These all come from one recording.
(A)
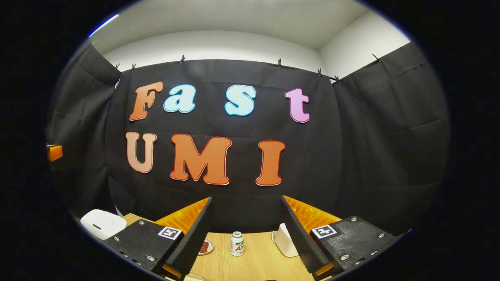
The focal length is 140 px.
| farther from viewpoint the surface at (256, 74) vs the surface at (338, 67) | surface at (338, 67) |
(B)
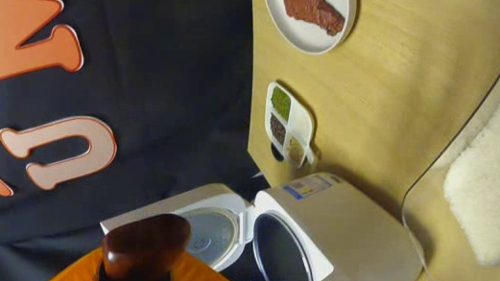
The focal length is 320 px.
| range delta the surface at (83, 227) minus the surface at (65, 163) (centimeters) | 23 |
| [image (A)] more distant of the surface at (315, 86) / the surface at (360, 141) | surface at (315, 86) |
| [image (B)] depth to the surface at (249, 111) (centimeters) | 100 |
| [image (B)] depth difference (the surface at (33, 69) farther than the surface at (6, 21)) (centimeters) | 11 |
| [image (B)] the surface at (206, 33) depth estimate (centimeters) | 71 |
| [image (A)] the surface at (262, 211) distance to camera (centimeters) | 78 |
